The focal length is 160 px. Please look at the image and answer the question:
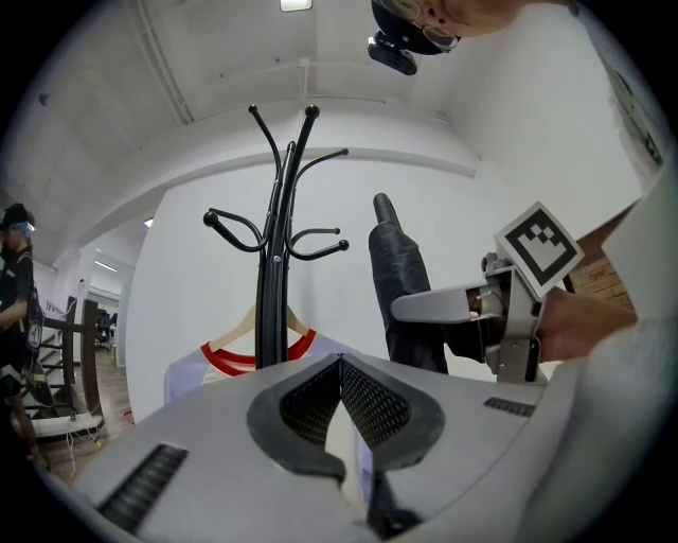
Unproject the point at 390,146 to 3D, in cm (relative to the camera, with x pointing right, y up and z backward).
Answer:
(31.7, 78.8, -83.9)

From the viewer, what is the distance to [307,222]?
69.4cm

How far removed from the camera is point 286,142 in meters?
0.83

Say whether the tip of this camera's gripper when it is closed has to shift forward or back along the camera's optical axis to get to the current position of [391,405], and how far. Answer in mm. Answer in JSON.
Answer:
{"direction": "back", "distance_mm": 51}

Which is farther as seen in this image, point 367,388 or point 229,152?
point 229,152

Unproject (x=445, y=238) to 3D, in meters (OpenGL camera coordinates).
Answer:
(0.524, 0.165, -0.706)

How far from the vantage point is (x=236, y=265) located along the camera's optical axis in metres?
0.62

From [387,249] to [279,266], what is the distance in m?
0.18

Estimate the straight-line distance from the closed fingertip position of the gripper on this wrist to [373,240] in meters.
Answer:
0.14

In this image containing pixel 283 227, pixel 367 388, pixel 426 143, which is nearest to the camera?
pixel 367 388

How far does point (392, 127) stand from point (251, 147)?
1029 millimetres

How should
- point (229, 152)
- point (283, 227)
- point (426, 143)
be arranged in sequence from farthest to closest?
1. point (426, 143)
2. point (229, 152)
3. point (283, 227)

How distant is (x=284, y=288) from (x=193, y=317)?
24.32 inches

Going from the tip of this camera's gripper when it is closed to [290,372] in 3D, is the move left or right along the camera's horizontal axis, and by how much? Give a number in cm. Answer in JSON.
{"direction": "left", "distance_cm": 3.5}

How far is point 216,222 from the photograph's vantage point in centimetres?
19.1

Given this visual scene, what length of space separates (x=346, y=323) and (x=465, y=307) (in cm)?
47.1

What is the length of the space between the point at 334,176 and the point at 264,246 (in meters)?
0.72

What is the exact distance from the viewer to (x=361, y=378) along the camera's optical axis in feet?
0.26

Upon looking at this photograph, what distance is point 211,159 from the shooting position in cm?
79.6

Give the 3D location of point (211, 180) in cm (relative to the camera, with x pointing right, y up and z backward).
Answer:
(-84.5, 59.3, -79.7)

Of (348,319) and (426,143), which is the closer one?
(348,319)

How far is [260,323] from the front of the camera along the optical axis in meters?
0.25

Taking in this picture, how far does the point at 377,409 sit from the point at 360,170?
1.01 m

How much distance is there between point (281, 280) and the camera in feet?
0.88

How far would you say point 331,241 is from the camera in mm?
664

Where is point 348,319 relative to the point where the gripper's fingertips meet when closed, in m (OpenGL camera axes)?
(0.020, -0.121, -0.447)

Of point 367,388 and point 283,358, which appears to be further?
point 283,358
